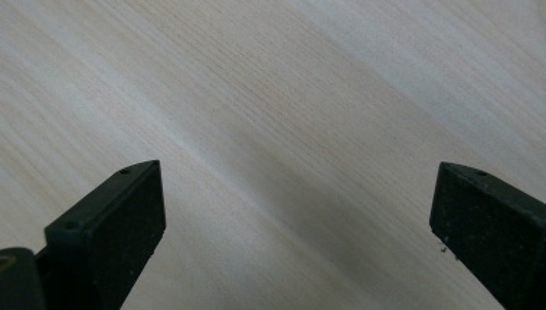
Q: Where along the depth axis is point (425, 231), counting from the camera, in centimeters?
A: The depth is 13.5 cm.
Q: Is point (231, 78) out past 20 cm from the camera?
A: no
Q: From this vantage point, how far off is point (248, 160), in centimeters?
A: It's roughly 14.2 cm from the lens.
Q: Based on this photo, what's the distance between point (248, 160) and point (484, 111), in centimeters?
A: About 10.2 cm apart.
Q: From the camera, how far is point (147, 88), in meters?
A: It's about 0.146 m away.
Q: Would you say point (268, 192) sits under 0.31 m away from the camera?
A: yes
